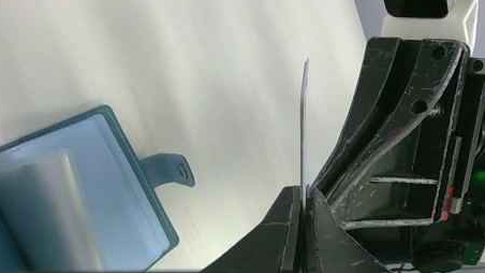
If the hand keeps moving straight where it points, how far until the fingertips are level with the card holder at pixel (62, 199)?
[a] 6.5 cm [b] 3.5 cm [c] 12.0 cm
b
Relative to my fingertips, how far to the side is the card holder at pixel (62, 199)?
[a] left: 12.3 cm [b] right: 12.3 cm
a
